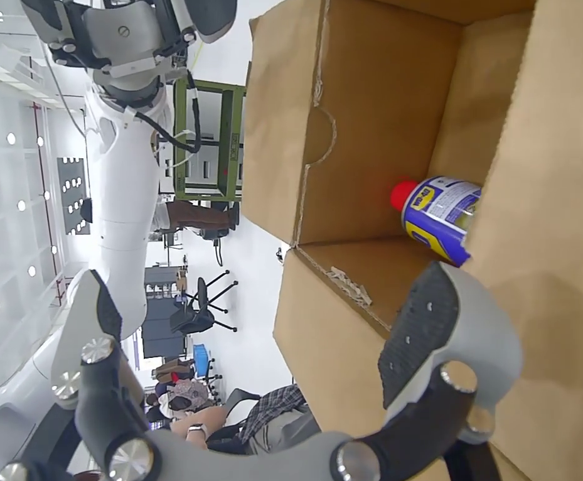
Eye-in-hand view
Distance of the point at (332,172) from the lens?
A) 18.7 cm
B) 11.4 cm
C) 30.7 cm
C)
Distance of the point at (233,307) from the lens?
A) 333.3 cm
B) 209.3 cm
A)
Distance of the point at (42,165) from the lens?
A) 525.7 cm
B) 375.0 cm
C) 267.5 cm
A)
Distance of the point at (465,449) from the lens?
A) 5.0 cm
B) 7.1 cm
B)
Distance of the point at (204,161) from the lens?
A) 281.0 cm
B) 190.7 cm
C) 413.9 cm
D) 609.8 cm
B)
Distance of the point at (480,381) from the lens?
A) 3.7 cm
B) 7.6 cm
B)
